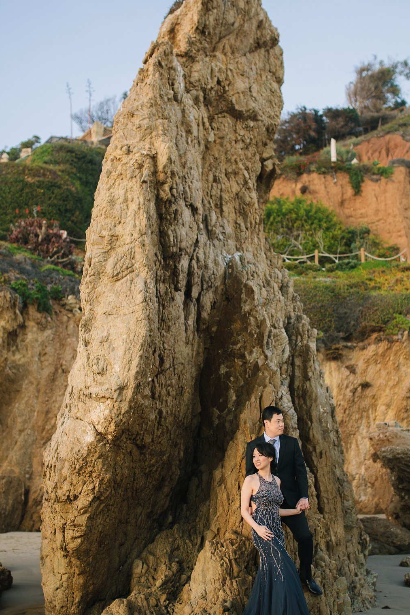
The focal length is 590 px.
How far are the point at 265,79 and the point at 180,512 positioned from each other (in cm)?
541

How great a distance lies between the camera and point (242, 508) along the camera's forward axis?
4513 mm

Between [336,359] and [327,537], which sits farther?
[336,359]

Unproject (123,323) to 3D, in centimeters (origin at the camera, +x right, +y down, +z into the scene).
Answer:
(-65, 13, 474)

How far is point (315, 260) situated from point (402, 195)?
24.7 feet

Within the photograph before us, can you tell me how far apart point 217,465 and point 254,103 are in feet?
14.2

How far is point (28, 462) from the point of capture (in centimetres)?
1173

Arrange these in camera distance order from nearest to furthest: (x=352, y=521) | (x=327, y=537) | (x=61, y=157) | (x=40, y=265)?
(x=327, y=537)
(x=352, y=521)
(x=40, y=265)
(x=61, y=157)

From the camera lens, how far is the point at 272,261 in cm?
760

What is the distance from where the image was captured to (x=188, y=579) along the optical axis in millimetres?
5123

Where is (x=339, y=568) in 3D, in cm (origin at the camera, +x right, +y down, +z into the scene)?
(137, 266, 590)

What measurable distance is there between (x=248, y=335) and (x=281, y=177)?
26.9 metres

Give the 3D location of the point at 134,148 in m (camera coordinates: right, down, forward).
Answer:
(-0.63, -1.43, 5.37)

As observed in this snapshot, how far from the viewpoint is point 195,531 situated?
549 cm

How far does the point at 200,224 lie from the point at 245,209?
1443 millimetres

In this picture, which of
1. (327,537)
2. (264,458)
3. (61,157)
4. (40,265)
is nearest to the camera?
(264,458)

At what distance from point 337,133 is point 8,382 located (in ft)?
107

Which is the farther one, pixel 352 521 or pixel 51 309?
pixel 51 309

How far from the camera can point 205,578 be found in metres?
4.61

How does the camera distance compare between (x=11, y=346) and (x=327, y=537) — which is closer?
(x=327, y=537)

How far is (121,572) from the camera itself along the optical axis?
514cm

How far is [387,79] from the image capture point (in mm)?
46508

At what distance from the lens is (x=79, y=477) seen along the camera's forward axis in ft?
15.4
